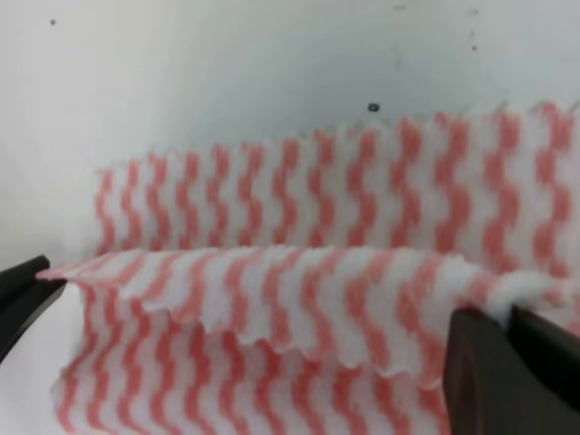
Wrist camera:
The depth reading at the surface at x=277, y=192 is 20.4 centimetres.
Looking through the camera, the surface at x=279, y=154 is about 20.6 centimetres away.
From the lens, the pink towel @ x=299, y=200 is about 20.0 centimetres away.
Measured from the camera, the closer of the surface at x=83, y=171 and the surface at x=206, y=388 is the surface at x=206, y=388.
